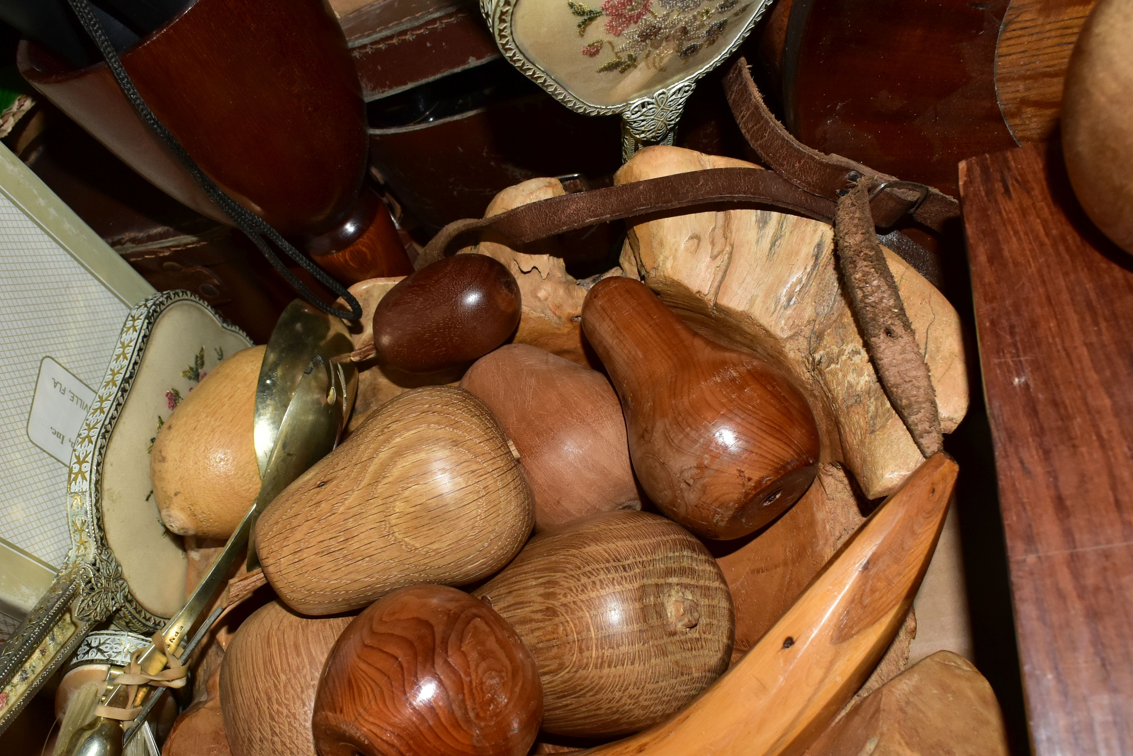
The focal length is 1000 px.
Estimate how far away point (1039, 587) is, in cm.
25.5
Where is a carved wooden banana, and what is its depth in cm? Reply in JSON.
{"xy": [737, 707], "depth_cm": 30.5}
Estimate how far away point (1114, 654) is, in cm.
24.4
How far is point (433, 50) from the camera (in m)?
0.438
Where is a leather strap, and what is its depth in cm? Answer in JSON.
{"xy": [632, 208], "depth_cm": 38.2}
